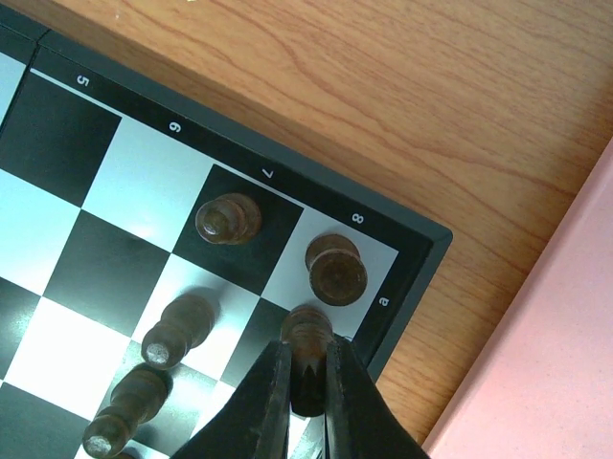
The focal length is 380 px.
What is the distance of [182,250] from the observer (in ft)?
0.389

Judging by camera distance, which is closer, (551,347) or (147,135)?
(147,135)

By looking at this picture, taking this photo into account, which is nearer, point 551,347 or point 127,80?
point 127,80

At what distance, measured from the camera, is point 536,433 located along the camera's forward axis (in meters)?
0.139

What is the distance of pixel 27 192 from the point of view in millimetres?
117

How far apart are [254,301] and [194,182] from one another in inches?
1.66

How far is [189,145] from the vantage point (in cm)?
11.6

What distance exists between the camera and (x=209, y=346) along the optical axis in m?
0.121

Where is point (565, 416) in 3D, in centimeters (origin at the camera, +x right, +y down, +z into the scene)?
(9.6, 7.0, 13.8)

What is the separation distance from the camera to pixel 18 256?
4.66 inches

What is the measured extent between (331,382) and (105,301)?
0.085m

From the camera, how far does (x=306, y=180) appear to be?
0.117 metres

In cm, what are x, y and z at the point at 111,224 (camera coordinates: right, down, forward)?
(-6.2, -0.1, 11.8)

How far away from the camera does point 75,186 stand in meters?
0.117

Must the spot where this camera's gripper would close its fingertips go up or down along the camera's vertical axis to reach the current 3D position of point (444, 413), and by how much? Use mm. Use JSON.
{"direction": "down", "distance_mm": 33}

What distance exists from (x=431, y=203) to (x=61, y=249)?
0.124 metres

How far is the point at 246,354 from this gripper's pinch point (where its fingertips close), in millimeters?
34

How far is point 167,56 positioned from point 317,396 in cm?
11.9

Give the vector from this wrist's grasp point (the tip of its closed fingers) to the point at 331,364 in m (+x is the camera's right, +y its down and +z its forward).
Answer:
(0.004, -0.006, -0.019)

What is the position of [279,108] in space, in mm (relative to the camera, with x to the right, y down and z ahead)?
(-10, -42, 131)

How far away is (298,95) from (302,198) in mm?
39

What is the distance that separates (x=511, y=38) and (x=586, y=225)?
7.1 centimetres

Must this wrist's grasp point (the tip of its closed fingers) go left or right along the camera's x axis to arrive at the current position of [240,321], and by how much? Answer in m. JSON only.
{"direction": "left", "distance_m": 0.022}

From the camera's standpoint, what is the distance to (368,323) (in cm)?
12.1
